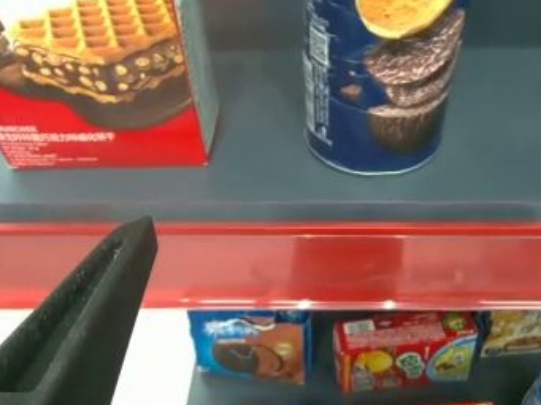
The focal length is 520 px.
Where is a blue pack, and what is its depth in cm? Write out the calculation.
Location: (254, 343)
Edge pixels: (195, 347), (310, 347)
Span in the image = 310 - 195 = 115 px
True span: about 12.7 cm
Depth = focal length * true span / span in the image = 520 * 12.7 / 115 = 57.4 cm
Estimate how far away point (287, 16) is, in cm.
33.0
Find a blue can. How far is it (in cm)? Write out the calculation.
Location: (376, 78)
Edge pixels: (305, 75), (452, 77)
Span in the image = sqrt((452 - 305)^2 + (77 - 75)^2) = 147 px
True span: about 6.0 cm
Depth = focal length * true span / span in the image = 520 * 6.0 / 147 = 21.2 cm
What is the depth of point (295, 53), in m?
0.301
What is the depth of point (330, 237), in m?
0.216
